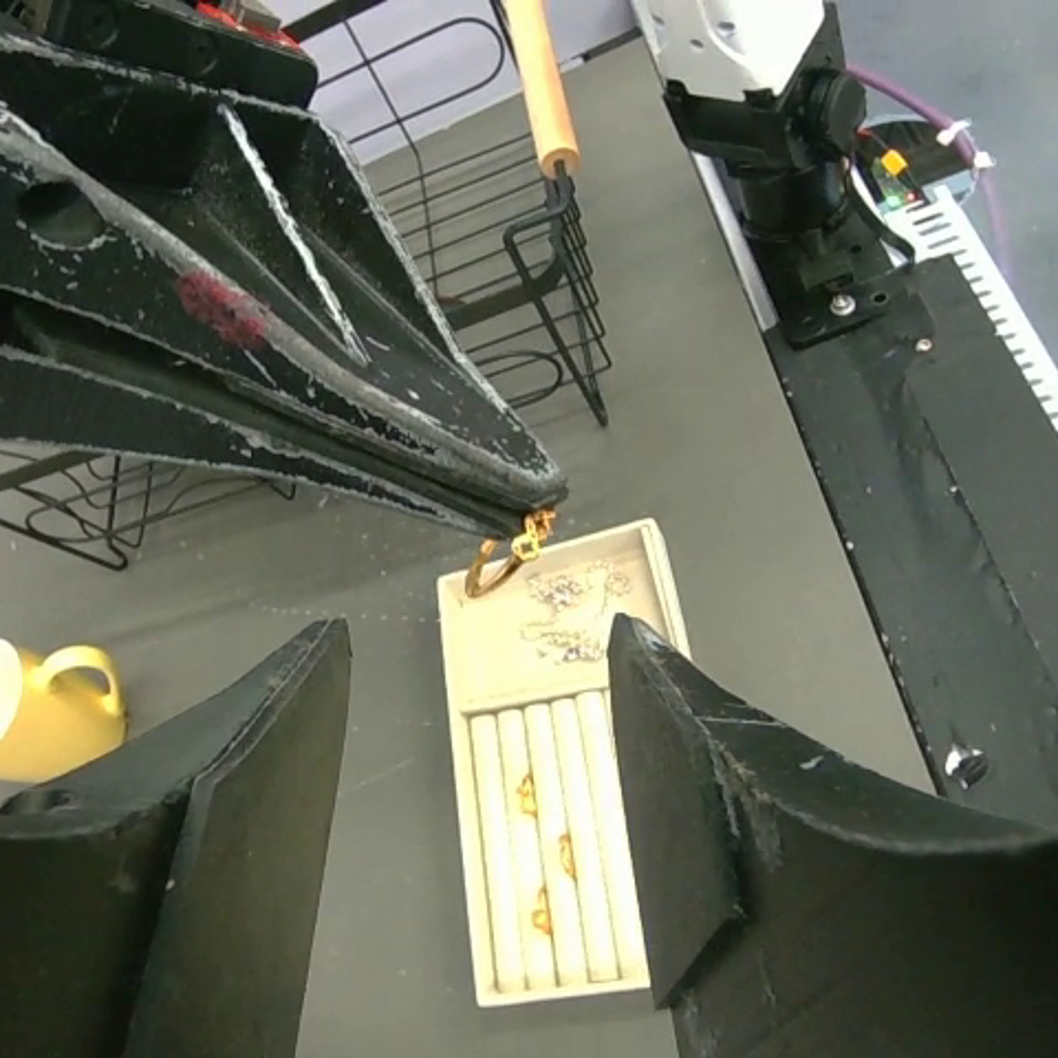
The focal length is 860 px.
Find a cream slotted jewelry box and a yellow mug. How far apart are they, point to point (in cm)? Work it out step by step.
Cream slotted jewelry box: at (549, 880), depth ≈ 43.2 cm
Yellow mug: at (14, 715), depth ≈ 50.3 cm
Offset in the image plane ≈ 31.6 cm
Depth offset = 50.3 - 43.2 = 7.1 cm
Total distance = sqrt(offset in the image plane^2 + depth offset^2) = sqrt(31.6^2 + 7.1^2) = 32.4 cm
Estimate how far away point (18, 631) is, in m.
0.680
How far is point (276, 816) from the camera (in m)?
0.100
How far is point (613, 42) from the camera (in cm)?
72.5
